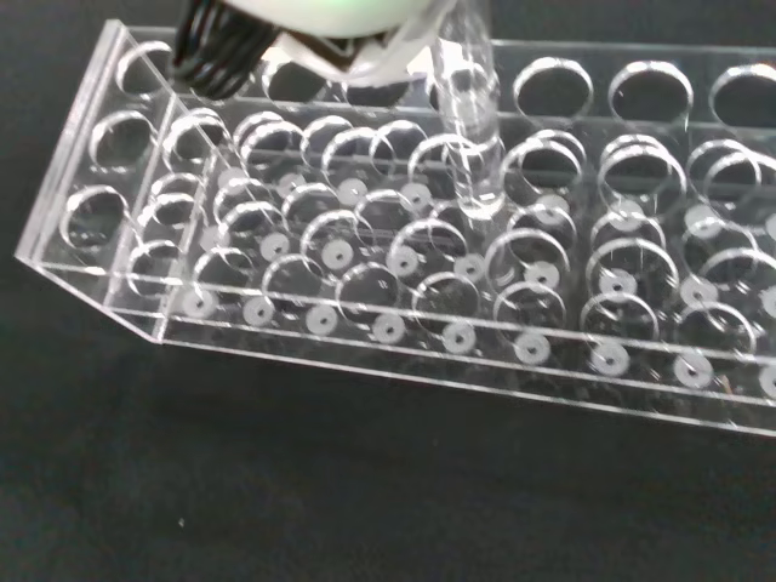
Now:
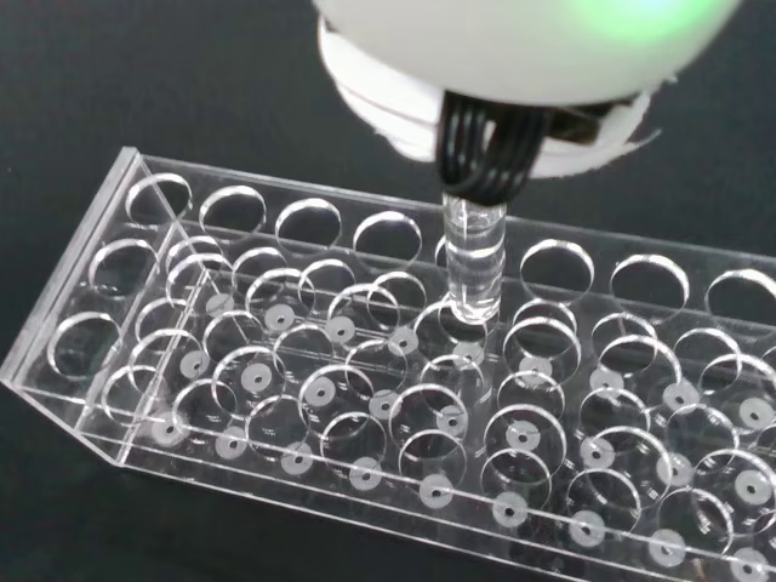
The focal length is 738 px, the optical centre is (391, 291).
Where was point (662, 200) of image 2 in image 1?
[680, 18]
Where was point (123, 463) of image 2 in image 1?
[160, 339]
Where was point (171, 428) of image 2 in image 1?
[201, 303]
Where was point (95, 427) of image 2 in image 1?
[124, 303]
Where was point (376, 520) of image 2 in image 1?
[406, 369]
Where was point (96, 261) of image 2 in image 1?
[95, 138]
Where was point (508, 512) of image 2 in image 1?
[531, 351]
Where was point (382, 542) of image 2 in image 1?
[410, 388]
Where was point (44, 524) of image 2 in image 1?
[94, 399]
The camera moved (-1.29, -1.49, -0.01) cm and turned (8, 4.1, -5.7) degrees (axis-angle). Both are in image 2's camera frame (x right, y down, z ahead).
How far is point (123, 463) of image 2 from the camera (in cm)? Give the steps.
Match in image 1: (160, 339)
Lens distortion: small
Corrected for the turn = (160, 339) rotated by (-8, -4.1, 5.7) degrees = (87, 419)
Parallax in y = 419 - 463 = -44 px
Pixels from centre = 419 - 291 = 128 px
Depth = (focal length × move down - pixels from centre × move ahead) / parallax = (738 × (-1.49) - 128 × (-0.01)) / (-44) = (-1099.62 - (-1.28)) / (-44) = -1098.34 / (-44) = 25.0 cm
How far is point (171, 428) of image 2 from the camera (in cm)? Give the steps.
Match in image 1: (201, 303)
Lens distortion: small
Corrected for the turn = (201, 303) rotated by (-8, -4.1, 5.7) degrees = (136, 386)
Parallax in y = 386 - 428 = -42 px
Pixels from centre = 386 - 291 = 95 px
Depth = (focal length × move down - pixels from centre × move ahead) / parallax = (738 × (-1.49) - 95 × (-0.01)) / (-42) = (-1099.62 - (-0.95)) / (-42) = -1098.67 / (-42) = 26.2 cm
